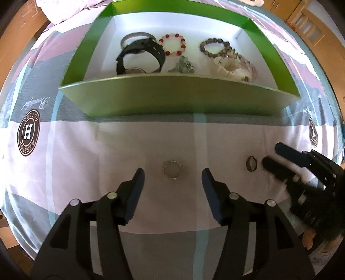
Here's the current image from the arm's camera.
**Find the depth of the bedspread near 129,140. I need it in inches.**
Approximately 5.7 in

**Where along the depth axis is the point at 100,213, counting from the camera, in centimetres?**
Approximately 5.8 cm

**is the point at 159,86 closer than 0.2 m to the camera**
Yes

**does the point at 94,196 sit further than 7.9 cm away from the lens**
Yes

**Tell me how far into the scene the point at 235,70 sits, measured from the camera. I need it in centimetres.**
Approximately 14.2 cm

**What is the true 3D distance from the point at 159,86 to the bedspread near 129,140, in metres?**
Approximately 0.074 m

